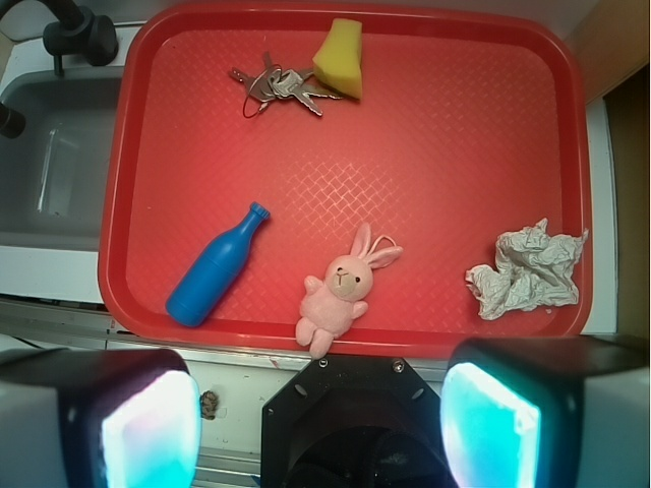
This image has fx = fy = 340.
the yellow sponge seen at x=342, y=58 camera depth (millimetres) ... 269
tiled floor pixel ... Not in view
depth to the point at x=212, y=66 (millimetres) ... 303
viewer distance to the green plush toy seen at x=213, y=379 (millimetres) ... No green plush toy visible
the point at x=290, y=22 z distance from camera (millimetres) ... 300
